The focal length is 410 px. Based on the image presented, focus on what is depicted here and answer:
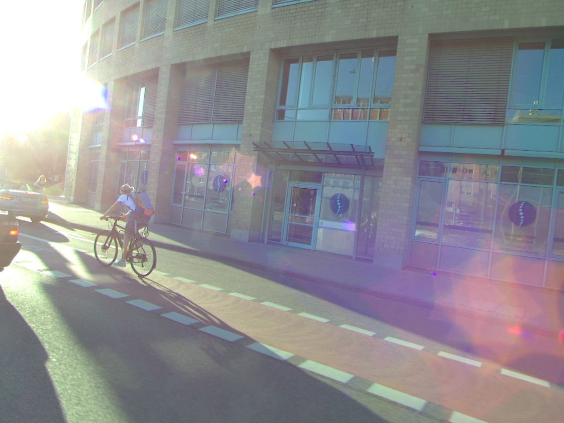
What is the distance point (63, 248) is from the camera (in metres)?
9.74

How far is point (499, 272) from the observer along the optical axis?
38.7 feet

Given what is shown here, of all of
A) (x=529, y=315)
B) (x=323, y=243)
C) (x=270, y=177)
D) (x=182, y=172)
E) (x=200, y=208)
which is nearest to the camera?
(x=529, y=315)

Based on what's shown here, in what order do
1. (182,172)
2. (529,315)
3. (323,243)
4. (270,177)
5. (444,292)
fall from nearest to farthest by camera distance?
(529,315), (444,292), (323,243), (270,177), (182,172)

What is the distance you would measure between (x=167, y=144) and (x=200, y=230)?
13.4 feet

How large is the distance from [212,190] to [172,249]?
208 inches

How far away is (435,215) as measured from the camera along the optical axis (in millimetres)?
12604

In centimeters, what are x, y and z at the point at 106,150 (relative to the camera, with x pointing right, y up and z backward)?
(-936, 310, -2193)

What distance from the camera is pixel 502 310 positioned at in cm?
831

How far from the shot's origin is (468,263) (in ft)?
39.8

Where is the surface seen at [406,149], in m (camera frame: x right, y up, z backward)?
(3.71, 1.76, -12.26)

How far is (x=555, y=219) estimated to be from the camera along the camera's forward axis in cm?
1137

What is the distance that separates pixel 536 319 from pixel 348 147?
25.2 ft

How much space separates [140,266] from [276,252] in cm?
593

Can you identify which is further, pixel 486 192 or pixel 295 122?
pixel 295 122

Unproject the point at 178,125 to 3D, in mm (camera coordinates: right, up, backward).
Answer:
(-4680, 3727, -18556)

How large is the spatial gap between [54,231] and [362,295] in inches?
398

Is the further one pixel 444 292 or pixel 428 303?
pixel 444 292

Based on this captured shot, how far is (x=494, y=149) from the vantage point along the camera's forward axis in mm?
11826

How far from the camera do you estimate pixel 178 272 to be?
8.75m

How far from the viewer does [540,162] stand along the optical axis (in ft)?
37.8

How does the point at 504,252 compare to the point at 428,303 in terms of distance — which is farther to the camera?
the point at 504,252

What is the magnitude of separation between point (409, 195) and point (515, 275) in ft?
11.9
